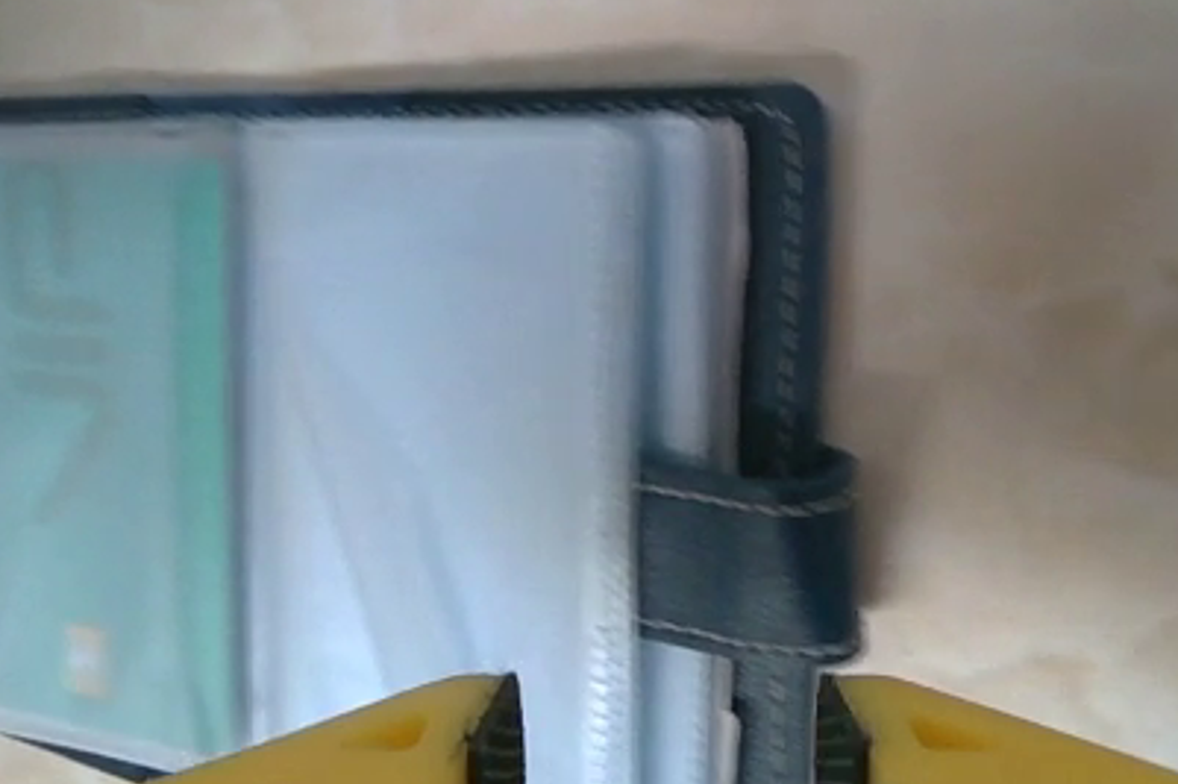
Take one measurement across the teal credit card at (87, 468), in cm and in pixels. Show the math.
True size ≈ 9.2 cm
Edge pixels: (80, 130), (94, 750)
Apparent size = √((94 - 80)² + (750 - 130)²) = 620 px
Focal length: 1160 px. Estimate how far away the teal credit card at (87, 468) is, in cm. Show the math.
Depth = focal length · true size / apparent size = 1160 · 9.2 / 620 = 17.2 cm
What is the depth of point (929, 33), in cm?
12.8
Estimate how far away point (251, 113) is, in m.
0.163
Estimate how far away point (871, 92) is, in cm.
13.1
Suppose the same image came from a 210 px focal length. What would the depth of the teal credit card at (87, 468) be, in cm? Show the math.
Depth = focal length · true size / apparent size = 210 · 9.2 / 620 = 3.1 cm
